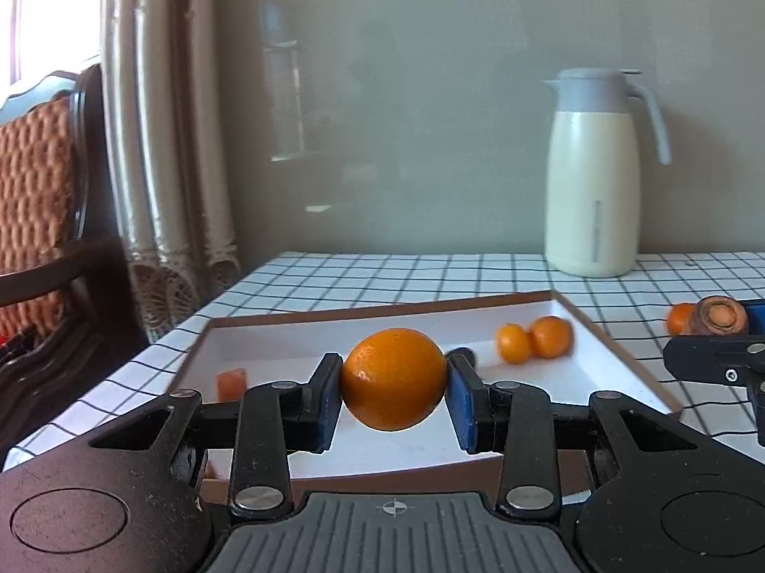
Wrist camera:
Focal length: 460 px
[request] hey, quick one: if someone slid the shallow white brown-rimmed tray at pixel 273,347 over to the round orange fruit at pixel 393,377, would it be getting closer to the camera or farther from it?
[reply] closer
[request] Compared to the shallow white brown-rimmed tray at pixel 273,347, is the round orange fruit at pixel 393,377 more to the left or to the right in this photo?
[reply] right
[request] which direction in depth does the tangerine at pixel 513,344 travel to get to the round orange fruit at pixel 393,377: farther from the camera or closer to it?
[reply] closer
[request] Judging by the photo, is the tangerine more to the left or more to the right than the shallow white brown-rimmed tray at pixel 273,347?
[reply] right
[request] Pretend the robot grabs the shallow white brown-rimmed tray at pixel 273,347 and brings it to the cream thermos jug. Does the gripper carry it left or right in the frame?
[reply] right
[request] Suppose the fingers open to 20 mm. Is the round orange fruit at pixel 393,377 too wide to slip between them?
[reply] Yes
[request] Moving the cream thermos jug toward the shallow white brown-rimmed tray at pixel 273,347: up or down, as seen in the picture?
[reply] down
